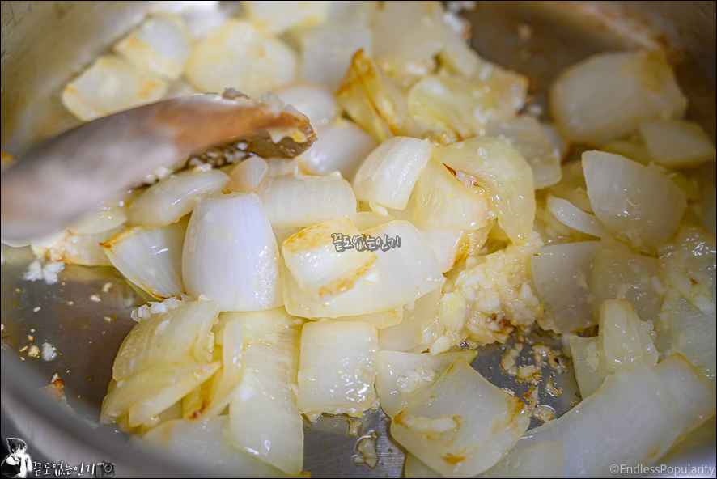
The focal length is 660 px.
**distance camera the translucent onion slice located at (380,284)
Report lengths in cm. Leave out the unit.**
16.8

